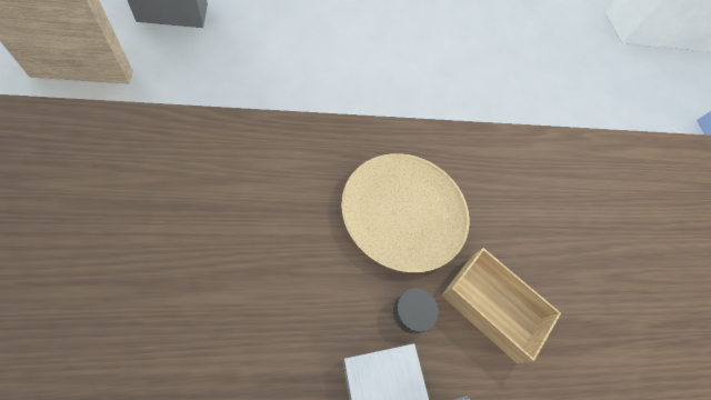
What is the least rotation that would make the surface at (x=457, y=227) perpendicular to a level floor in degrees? 66
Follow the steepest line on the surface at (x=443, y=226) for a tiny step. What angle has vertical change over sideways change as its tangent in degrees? 3
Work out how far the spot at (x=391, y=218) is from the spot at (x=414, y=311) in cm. 12
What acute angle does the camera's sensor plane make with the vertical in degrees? 61
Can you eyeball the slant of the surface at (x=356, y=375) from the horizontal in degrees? 0
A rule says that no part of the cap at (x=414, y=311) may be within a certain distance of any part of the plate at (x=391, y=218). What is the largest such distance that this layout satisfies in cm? 2
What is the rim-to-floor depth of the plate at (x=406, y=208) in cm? 1
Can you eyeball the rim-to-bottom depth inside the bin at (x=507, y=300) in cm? 3
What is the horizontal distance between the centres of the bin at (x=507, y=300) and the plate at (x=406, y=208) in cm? 16
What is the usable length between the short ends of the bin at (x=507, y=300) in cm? 11
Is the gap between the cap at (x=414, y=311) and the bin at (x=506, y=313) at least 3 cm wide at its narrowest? no
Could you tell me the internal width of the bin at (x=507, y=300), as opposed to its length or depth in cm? 6
